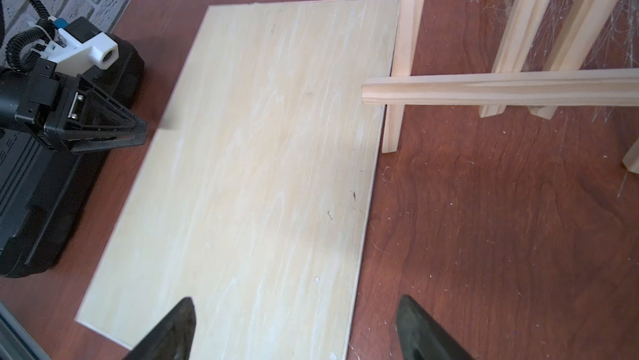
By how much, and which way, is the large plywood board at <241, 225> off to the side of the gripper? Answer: 6.8 cm left.
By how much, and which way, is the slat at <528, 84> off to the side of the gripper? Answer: 14.7 cm right.
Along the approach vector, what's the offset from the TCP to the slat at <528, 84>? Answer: Roughly 10.4 cm.
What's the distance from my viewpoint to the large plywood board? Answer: Roughly 28.7 cm.
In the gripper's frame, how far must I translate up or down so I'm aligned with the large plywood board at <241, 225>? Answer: 9.3 cm down.
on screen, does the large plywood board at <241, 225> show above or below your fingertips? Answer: Above.
